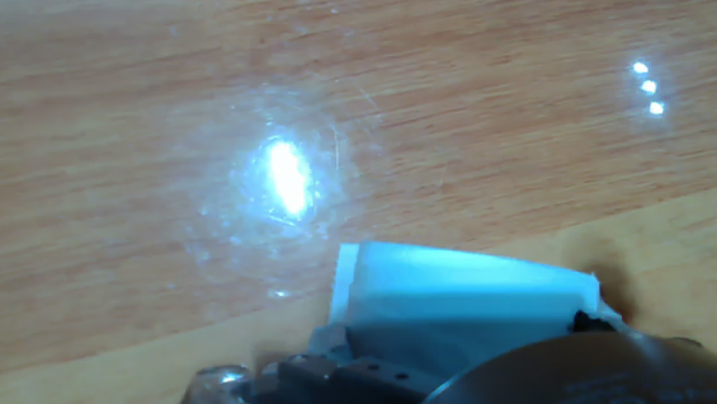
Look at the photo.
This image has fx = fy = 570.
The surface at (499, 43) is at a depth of 28.2 centimeters.
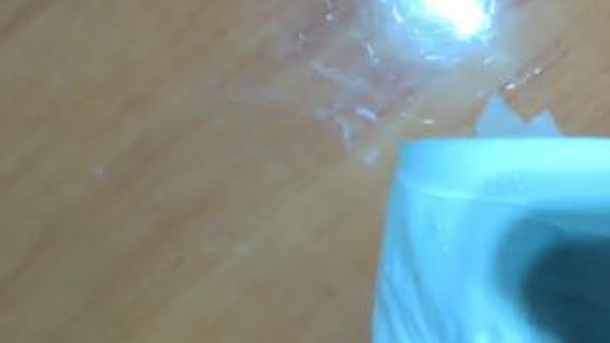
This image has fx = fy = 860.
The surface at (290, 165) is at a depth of 32.0 centimeters.
